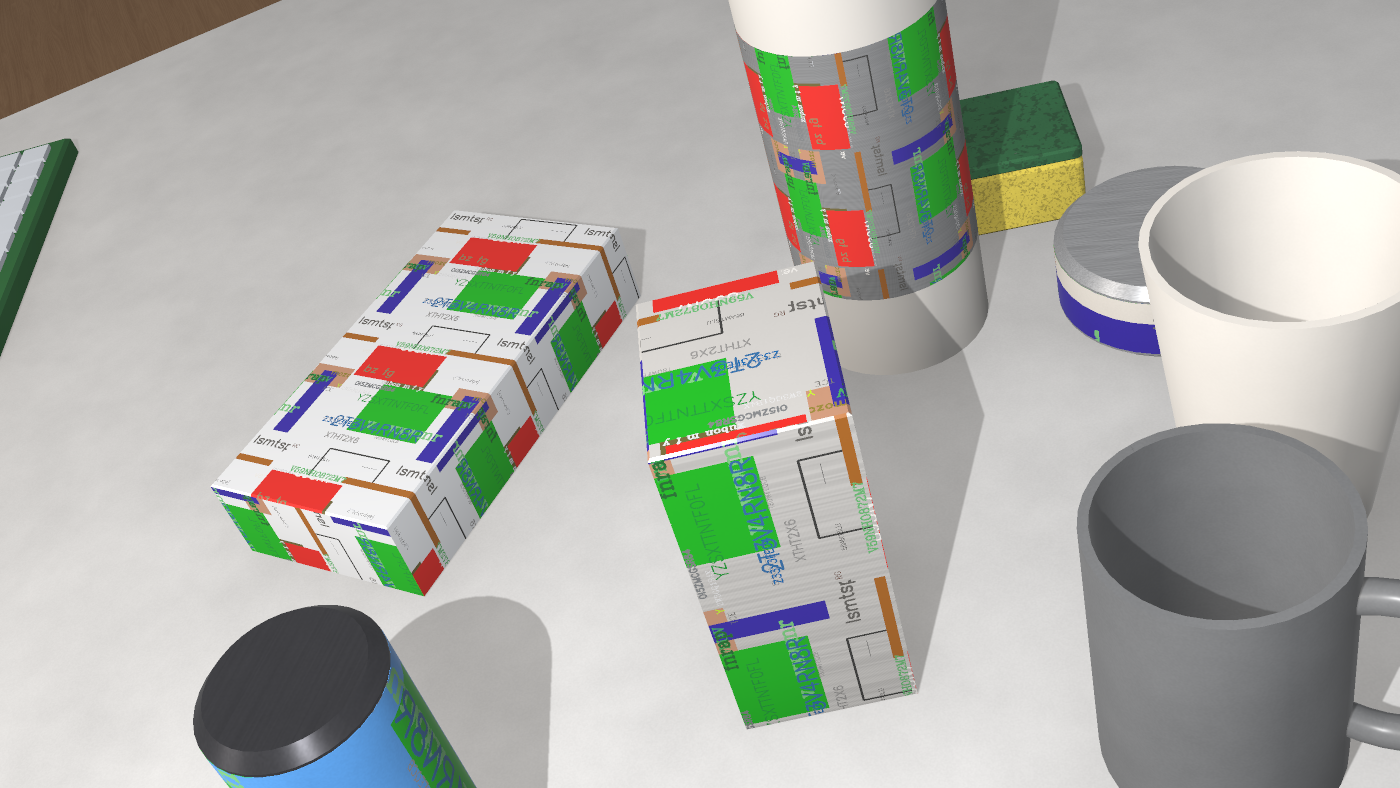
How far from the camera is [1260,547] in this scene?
1.451ft

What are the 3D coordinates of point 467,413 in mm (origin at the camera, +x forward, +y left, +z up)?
(593, 92, -8)

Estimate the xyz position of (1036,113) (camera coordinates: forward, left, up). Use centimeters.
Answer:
(65.8, -14.8, 12.3)

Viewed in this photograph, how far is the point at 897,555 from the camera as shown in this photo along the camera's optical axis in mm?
541

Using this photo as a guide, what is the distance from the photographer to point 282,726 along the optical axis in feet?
1.217

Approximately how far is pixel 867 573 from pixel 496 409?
8.12 inches

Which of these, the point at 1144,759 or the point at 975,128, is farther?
the point at 975,128

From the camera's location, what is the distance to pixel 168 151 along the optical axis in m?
0.910

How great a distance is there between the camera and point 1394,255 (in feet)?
1.529

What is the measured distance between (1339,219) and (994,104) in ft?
0.713

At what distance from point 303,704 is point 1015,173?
39.4cm

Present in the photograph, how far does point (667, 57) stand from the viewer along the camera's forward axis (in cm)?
84.9

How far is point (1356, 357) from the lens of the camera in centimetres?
42.9

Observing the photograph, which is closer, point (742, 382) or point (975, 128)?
point (742, 382)

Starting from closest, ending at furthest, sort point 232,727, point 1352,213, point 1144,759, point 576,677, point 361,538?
point 232,727
point 1144,759
point 1352,213
point 576,677
point 361,538

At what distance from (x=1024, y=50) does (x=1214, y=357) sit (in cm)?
36.3

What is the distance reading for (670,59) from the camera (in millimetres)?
846
